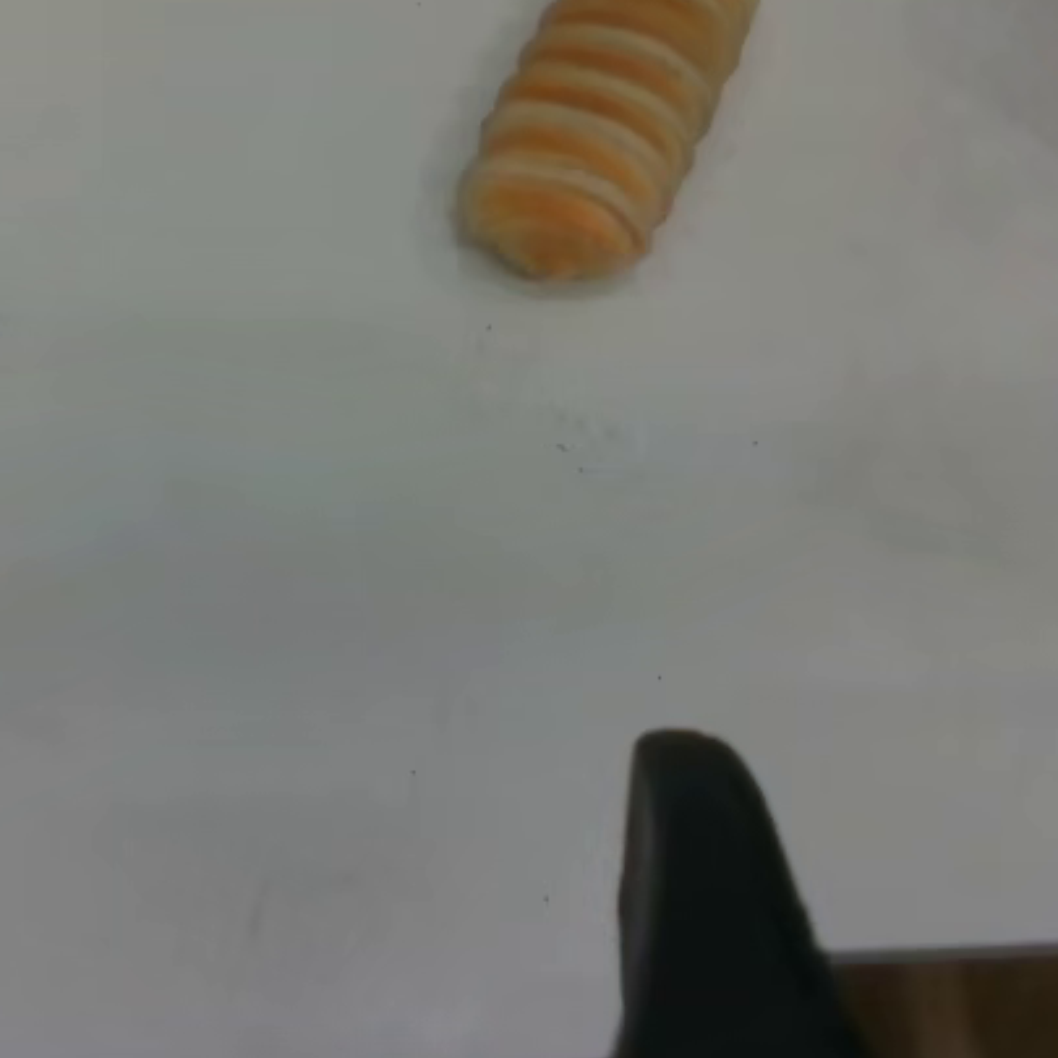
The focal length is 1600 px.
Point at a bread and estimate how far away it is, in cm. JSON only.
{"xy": [596, 124], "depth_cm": 49.6}
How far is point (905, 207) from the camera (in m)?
0.54
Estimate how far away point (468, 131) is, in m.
0.54
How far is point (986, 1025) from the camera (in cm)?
42.3
